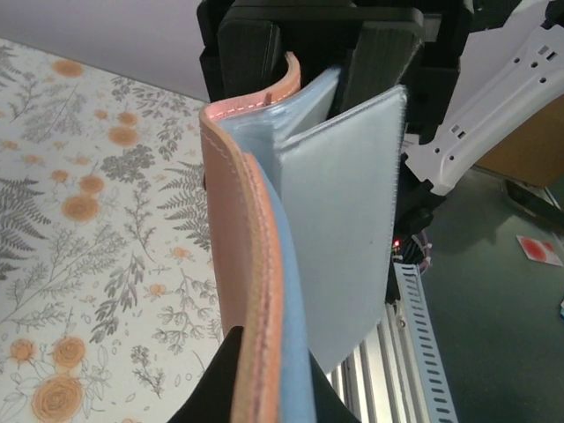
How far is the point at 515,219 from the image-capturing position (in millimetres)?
795

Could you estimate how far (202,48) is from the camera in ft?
2.234

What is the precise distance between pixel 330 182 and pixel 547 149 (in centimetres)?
92.7

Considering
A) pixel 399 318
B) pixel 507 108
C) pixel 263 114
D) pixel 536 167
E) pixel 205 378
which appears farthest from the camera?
pixel 536 167

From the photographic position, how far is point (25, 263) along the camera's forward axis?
37.9 cm

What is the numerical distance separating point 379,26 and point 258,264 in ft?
0.300

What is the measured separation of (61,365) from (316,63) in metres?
0.350

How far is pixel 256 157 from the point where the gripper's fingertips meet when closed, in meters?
0.050

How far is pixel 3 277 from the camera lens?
1.189 ft

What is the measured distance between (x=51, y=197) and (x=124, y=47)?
0.369 metres

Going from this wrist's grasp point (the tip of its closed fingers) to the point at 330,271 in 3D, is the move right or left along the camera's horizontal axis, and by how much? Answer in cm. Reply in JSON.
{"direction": "right", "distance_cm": 2.0}

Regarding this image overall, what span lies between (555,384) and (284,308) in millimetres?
647

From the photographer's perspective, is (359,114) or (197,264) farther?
(197,264)

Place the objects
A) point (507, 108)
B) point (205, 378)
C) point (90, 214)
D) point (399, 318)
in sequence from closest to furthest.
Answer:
1. point (205, 378)
2. point (507, 108)
3. point (90, 214)
4. point (399, 318)

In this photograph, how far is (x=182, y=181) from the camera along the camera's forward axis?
53.2 cm

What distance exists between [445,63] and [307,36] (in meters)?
0.056

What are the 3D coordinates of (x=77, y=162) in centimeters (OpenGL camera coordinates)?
(-26.9, 6.5, -48.5)

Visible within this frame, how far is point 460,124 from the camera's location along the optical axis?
0.445 meters

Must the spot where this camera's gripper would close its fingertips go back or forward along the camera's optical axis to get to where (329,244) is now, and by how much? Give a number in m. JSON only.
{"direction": "forward", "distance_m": 0.027}

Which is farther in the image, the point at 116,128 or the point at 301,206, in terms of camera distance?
the point at 116,128

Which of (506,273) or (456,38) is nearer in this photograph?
(456,38)

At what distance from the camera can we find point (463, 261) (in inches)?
25.61

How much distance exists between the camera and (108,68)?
70.1cm

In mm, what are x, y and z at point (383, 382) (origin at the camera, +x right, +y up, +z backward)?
(118, -200, -451)

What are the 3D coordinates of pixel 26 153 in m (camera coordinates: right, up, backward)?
(-0.326, 0.074, -0.463)

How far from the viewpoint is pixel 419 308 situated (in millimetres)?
545

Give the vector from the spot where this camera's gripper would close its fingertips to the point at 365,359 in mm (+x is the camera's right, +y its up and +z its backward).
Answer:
(103, -143, -368)
